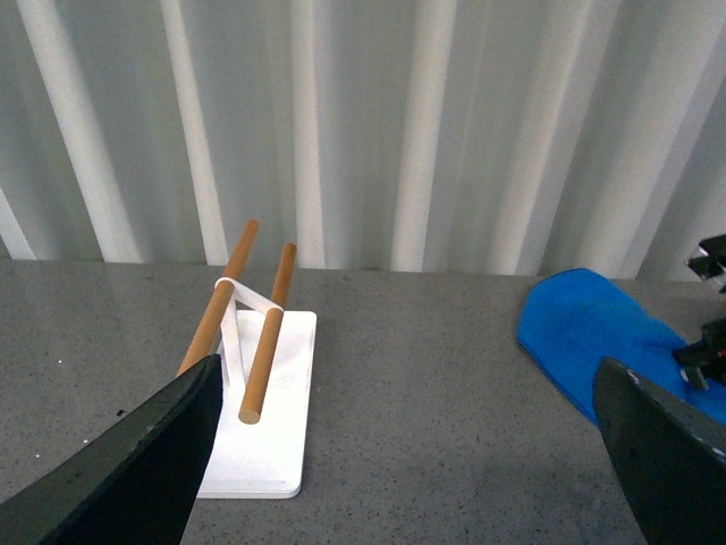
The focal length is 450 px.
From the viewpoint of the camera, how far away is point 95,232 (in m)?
0.660

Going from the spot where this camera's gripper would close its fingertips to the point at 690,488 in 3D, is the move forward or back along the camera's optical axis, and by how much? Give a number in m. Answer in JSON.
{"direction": "back", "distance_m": 0.028}

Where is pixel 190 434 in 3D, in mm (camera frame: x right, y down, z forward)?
(-32, 29, 84)

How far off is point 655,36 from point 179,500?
67.6cm

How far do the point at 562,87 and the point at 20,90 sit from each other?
679 millimetres

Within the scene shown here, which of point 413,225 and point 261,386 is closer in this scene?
point 261,386

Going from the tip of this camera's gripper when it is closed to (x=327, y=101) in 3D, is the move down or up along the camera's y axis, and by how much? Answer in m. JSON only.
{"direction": "up", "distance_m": 0.236}

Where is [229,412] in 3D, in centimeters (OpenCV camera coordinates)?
(-12.9, 13.0, 44.0)

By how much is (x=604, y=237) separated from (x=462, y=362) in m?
0.329

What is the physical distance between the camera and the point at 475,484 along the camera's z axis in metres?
0.390

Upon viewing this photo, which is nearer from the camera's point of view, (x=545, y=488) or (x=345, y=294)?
(x=545, y=488)

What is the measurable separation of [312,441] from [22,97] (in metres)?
0.571

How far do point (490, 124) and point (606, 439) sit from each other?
1.887 feet

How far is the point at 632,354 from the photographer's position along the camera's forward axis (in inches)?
20.75

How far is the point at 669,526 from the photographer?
7.9cm

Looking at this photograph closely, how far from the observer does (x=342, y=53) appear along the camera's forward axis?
0.525 meters

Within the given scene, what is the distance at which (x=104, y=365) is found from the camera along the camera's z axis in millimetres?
494

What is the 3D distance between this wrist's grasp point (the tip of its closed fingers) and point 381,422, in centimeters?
36.1

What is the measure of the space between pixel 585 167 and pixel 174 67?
1.824 ft

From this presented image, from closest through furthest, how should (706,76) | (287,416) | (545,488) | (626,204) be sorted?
(545,488), (287,416), (706,76), (626,204)

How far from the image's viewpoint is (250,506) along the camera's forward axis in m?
0.363

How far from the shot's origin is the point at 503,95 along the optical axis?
0.580 m

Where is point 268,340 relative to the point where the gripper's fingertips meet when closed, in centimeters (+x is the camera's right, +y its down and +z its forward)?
(-8.3, 2.6, 25.6)

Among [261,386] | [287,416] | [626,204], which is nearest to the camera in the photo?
[261,386]

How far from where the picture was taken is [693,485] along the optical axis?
0.240 ft

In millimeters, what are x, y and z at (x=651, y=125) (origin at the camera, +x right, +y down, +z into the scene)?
(371, -198, 576)
